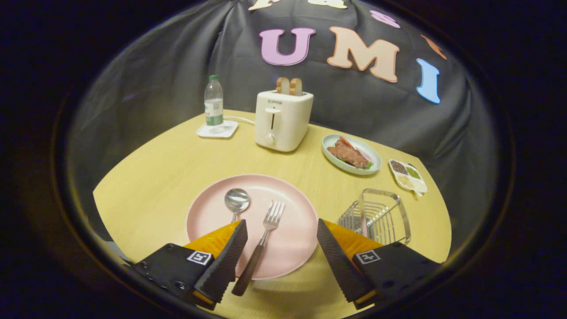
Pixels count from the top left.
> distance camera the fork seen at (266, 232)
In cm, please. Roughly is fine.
20 centimeters
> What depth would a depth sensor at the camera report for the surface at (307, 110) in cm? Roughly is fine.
40 centimeters
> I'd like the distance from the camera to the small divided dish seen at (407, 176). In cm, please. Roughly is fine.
35 centimeters
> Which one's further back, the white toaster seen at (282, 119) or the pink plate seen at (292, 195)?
the white toaster
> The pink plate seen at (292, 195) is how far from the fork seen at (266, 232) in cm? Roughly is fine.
9 centimeters
